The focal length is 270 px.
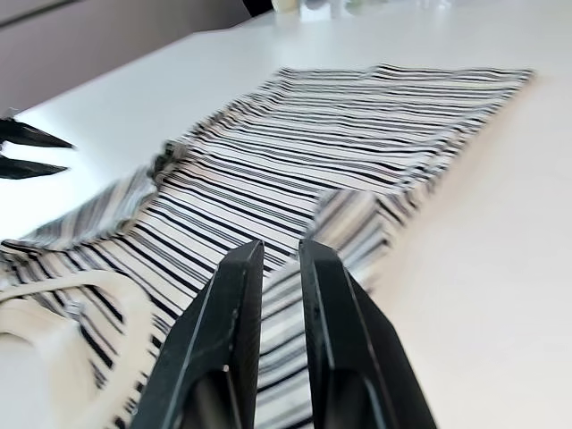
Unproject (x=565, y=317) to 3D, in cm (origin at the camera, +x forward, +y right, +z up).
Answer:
(12.7, 13.4, -4.2)

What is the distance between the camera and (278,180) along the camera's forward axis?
0.832 ft

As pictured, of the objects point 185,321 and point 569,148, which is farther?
point 569,148

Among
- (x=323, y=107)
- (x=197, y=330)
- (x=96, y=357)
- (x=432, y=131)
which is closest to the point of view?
(x=197, y=330)

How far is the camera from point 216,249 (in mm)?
210

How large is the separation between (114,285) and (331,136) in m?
0.24

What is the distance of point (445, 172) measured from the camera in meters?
0.20

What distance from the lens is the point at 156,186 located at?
0.943 ft

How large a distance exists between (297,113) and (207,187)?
0.509ft

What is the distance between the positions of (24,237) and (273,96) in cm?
34.5

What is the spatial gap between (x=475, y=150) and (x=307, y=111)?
0.639 ft

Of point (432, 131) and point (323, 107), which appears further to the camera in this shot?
point (323, 107)

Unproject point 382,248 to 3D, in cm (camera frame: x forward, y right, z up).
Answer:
(17.0, 6.1, -1.1)

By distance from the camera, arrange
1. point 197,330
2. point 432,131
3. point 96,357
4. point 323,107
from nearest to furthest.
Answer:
point 197,330
point 96,357
point 432,131
point 323,107

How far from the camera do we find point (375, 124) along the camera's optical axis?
27.9 centimetres

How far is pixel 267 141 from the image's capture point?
12.24 inches

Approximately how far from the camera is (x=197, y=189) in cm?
27.7

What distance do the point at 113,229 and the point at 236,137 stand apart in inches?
6.82

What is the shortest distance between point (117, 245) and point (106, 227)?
0.106 ft

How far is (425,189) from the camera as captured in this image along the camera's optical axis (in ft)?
0.64

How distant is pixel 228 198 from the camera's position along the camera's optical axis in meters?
0.25

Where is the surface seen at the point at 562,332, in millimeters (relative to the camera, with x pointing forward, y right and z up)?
(123, 129, -48)
